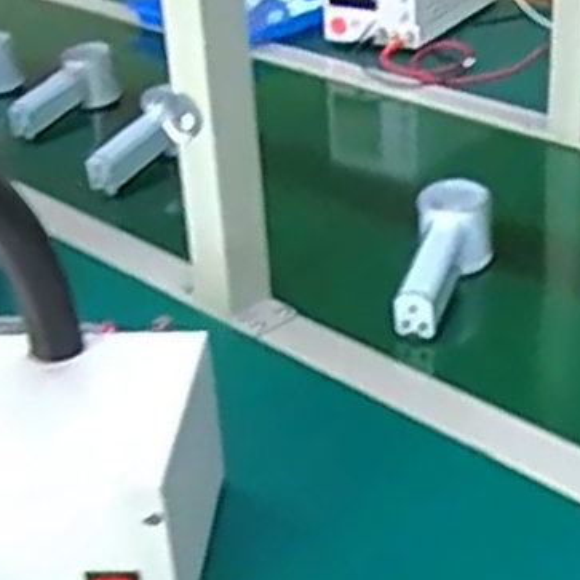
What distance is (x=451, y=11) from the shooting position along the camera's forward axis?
4.733 feet

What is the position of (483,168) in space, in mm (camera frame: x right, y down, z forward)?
(256, -161, 1471)

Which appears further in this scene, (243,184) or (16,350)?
(243,184)

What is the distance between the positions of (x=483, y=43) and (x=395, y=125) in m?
0.204

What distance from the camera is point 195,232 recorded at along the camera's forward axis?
0.855 metres

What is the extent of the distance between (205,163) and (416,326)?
189mm

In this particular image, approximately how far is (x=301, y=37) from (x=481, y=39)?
0.865 feet

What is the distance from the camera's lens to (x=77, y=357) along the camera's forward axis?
609 millimetres

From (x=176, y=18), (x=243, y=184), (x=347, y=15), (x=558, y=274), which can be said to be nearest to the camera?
(x=176, y=18)

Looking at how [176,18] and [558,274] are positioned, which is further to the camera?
[558,274]

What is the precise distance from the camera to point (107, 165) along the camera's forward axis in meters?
1.078

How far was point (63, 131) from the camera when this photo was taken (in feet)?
4.172

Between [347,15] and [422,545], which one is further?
[347,15]

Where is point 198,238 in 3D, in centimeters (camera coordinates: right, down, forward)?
(-6.8, -3.9, 85.3)

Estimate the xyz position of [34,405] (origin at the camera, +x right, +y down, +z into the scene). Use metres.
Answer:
(-0.128, 0.057, 0.580)

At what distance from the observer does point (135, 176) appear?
3.630ft

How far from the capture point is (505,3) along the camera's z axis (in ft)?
5.042

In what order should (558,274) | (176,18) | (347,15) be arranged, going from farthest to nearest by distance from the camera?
(347,15), (558,274), (176,18)

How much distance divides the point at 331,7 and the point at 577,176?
44.7 centimetres

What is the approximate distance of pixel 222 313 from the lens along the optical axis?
87.0 centimetres

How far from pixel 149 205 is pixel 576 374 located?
19.69 inches

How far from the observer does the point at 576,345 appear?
3.982 ft

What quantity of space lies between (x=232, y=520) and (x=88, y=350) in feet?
0.397
